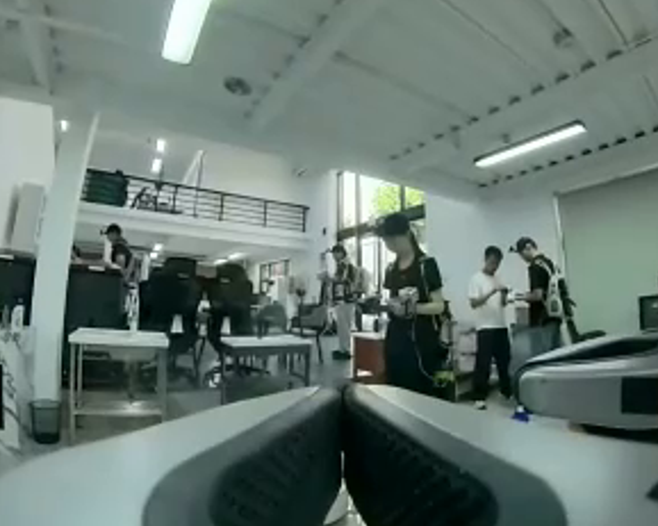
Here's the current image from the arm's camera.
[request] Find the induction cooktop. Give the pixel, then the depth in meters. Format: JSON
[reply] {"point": null, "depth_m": null}
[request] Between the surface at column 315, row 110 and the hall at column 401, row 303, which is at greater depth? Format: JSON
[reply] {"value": "surface at column 315, row 110"}
